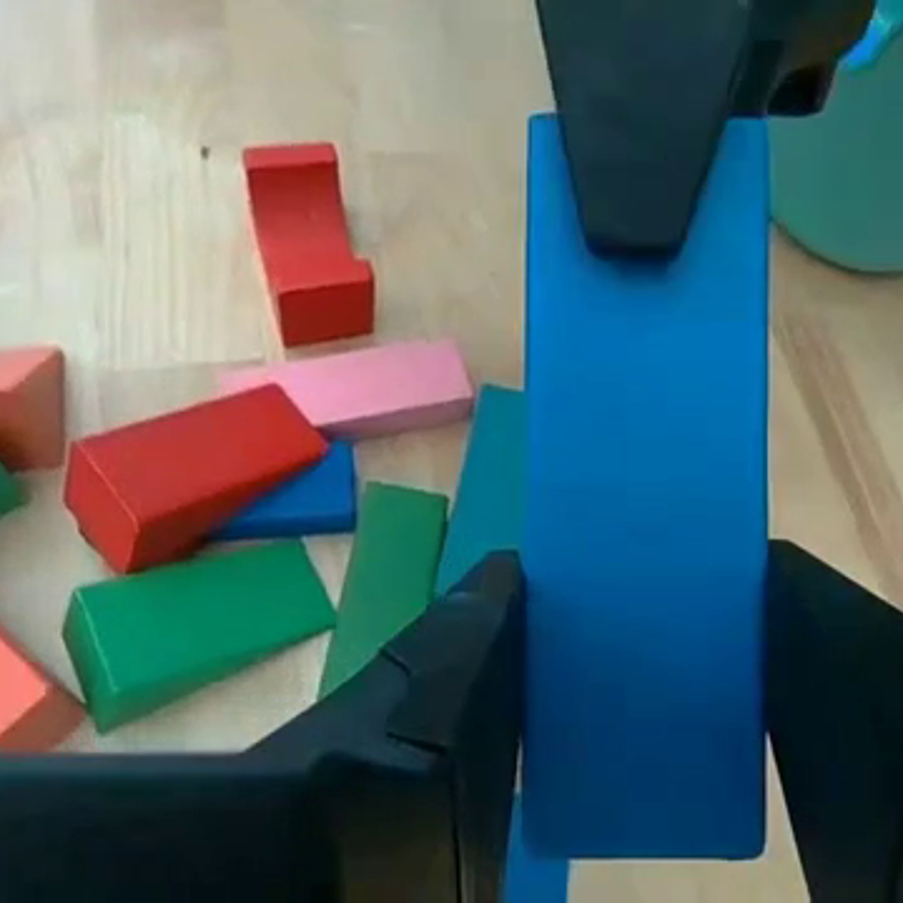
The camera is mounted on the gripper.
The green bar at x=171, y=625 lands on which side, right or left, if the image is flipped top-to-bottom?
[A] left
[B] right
A
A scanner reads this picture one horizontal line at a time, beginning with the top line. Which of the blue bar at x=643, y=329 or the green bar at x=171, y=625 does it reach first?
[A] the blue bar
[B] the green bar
A
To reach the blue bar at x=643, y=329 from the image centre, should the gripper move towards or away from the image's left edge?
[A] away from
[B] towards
A
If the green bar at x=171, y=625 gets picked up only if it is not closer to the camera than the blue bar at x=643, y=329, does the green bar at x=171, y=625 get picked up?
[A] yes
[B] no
A
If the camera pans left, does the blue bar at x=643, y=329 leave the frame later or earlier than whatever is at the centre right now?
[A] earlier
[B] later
A
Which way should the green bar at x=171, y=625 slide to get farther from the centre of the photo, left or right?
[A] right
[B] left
B
